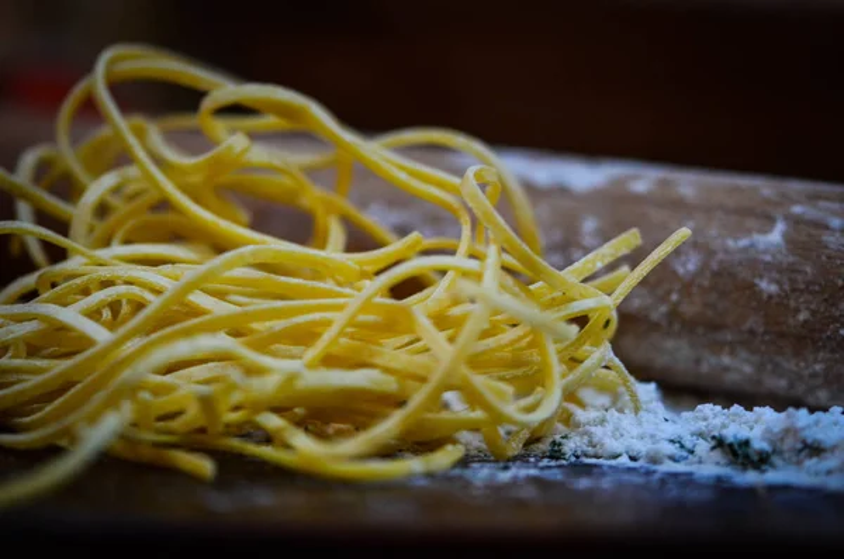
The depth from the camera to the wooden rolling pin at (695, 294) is 25.5 centimeters.
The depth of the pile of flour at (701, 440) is 20.7 centimeters.
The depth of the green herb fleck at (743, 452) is 19.9 centimeters.
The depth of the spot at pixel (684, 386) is 25.9 centimeters.
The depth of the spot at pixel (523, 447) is 21.4 centimeters.
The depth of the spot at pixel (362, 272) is 23.3 centimeters.
